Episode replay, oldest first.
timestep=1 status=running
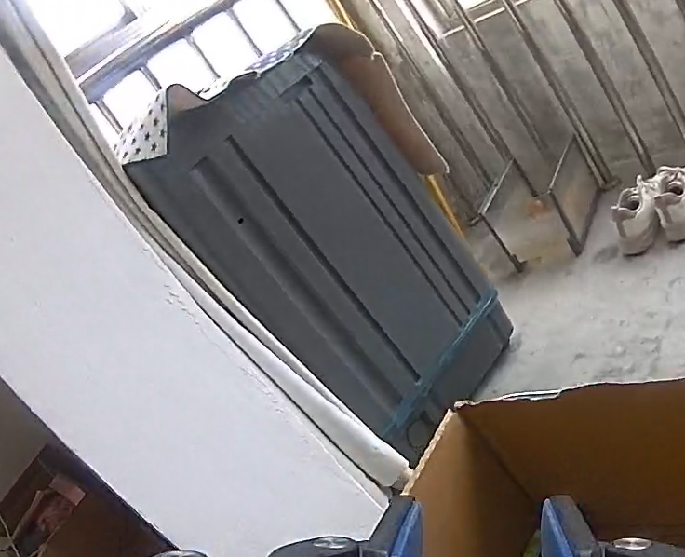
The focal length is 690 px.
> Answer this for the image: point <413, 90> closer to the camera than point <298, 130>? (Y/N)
N
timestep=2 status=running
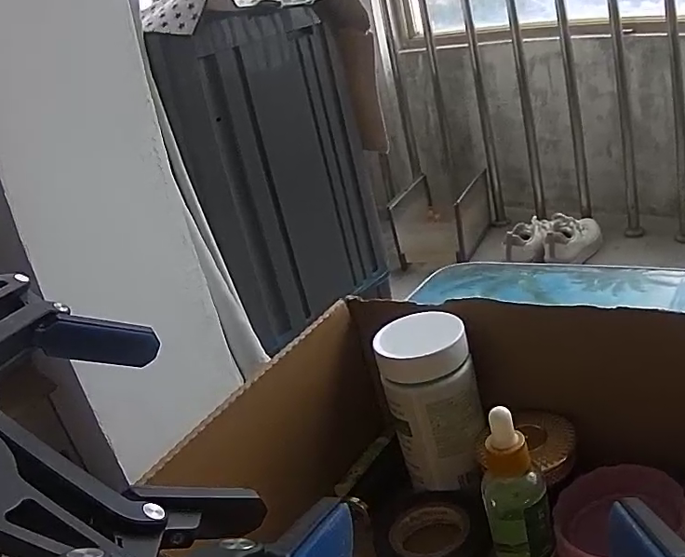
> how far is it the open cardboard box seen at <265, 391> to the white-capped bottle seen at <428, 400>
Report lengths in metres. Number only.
0.08
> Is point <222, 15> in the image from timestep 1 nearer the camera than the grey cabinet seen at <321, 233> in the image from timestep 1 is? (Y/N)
N
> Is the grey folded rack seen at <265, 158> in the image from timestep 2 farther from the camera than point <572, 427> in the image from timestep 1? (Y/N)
Y
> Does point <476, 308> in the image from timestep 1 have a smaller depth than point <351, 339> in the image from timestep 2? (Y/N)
N
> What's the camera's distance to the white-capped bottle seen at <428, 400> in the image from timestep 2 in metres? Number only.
0.33
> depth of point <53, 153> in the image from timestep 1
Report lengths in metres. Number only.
0.91
